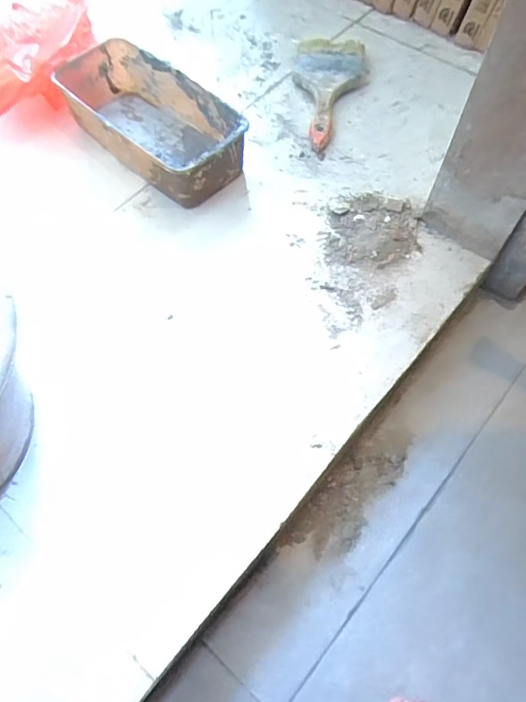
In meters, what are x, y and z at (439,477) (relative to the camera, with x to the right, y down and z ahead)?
(0.178, 0.128, 0.496)

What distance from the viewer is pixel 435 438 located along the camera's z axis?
51.2cm

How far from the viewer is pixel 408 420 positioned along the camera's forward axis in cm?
52.0

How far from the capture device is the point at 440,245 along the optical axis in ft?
1.845

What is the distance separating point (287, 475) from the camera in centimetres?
44.8

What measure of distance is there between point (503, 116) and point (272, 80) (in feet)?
1.247

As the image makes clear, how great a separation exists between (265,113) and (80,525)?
553 mm

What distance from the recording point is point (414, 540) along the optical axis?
0.472 m

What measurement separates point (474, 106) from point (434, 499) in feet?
1.215

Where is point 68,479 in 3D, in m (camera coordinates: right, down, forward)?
(-0.177, 0.117, 0.448)

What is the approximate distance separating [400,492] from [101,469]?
290 mm

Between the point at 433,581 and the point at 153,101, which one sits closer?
the point at 433,581

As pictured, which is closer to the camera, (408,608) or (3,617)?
(3,617)

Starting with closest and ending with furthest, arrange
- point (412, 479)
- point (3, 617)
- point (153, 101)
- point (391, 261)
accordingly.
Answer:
1. point (3, 617)
2. point (412, 479)
3. point (391, 261)
4. point (153, 101)

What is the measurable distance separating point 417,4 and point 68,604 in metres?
0.887

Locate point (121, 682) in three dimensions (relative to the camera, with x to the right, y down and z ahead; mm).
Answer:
(-109, 255, 378)

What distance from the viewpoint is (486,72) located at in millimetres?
412

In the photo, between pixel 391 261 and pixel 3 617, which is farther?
pixel 391 261

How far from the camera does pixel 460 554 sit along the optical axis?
1.534ft

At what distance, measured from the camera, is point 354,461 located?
1.650 ft

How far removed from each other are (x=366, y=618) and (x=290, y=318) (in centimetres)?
29.3

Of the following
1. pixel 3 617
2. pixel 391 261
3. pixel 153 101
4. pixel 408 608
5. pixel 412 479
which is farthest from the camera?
pixel 153 101

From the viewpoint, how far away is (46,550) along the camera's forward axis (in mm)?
423
